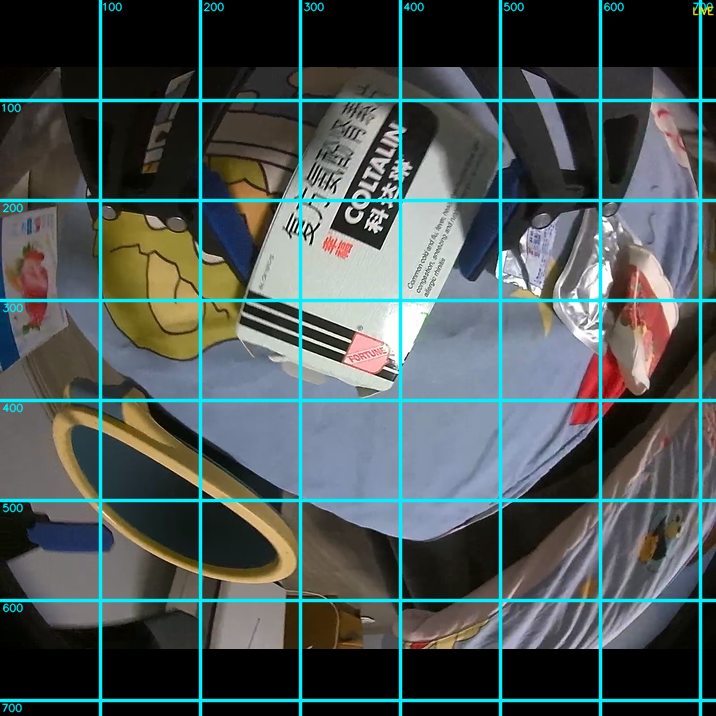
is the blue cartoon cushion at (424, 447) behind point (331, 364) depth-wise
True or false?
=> True
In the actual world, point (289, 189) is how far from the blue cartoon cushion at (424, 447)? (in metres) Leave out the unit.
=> 0.155
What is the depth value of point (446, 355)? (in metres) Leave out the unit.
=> 0.134
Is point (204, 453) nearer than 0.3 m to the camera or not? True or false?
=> True
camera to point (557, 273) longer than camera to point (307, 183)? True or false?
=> True
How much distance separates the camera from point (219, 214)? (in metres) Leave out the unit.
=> 0.074
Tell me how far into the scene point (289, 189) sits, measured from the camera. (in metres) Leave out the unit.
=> 0.084
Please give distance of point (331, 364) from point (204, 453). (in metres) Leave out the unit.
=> 0.116
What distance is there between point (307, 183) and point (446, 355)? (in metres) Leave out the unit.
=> 0.102
